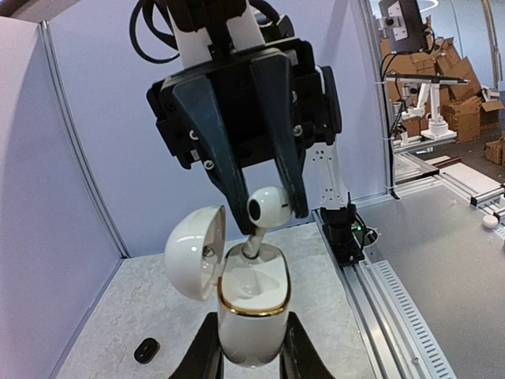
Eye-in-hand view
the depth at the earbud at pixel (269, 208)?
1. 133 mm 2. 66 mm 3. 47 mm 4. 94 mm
4.
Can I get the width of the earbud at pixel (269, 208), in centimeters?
1.5 cm
